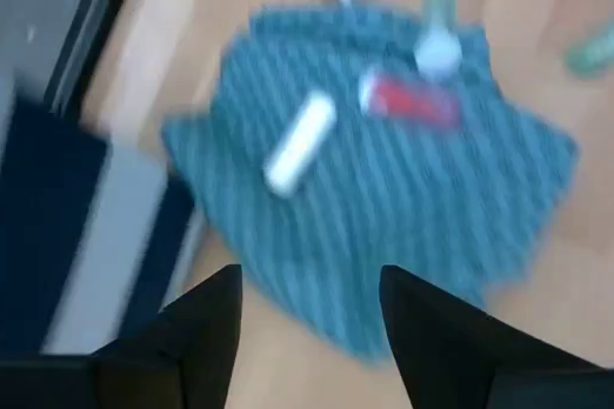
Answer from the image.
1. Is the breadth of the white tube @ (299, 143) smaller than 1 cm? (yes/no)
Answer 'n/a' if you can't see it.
no
